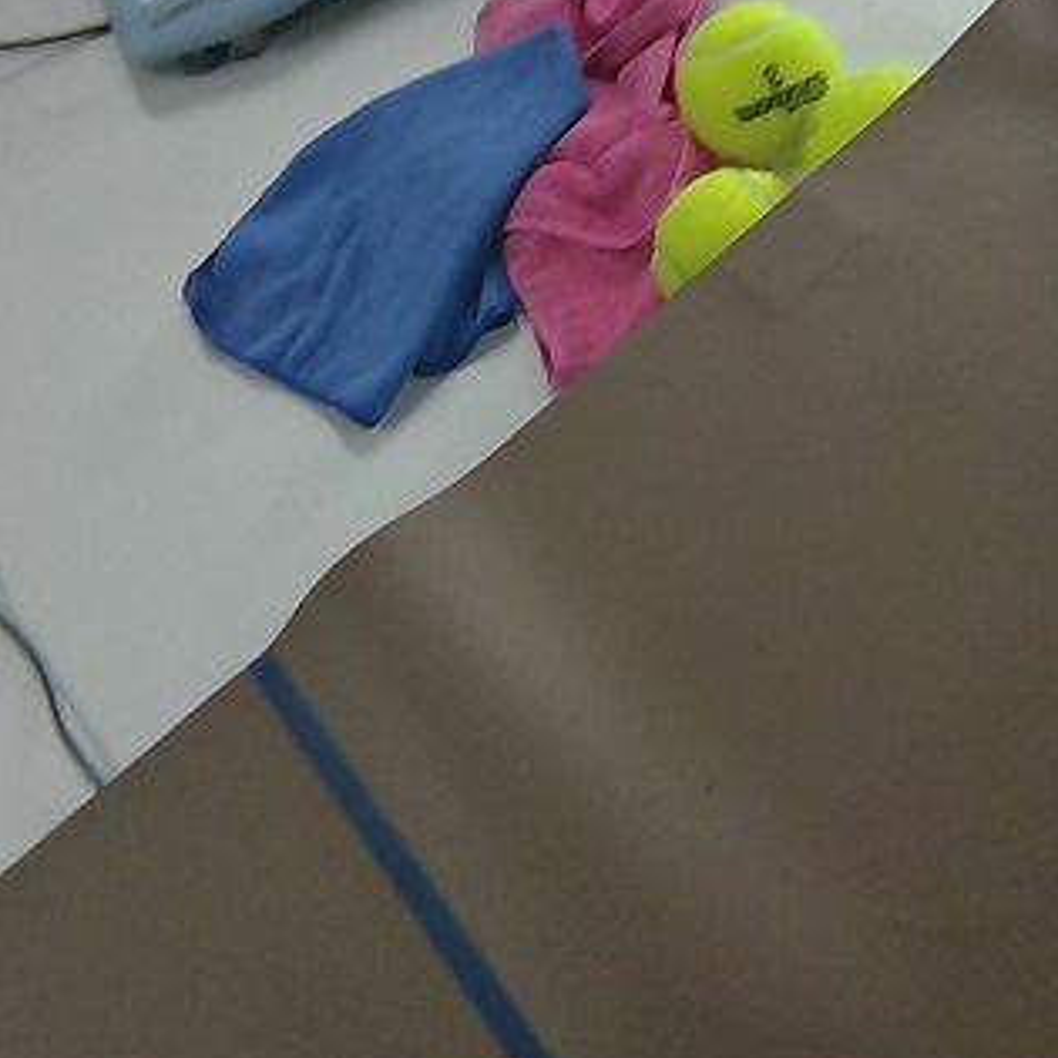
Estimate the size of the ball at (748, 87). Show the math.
Physical size ≈ 6.8 cm
Edge pixels: (717, 156), (786, 7)
Size in pixels = √((786 − 717)² + (156 − 7)²) = 164 px
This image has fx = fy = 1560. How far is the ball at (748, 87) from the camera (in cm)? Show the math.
Distance = focal length × physical size / size in pixels = 1560 × 6.8 / 164 = 64.7 cm
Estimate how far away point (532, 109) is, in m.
0.71
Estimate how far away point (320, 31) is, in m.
0.81
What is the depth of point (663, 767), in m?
0.44
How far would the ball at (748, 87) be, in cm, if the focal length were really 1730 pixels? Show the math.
Distance = focal length × physical size / size in pixels = 1730 × 6.8 / 164 = 71.7 cm
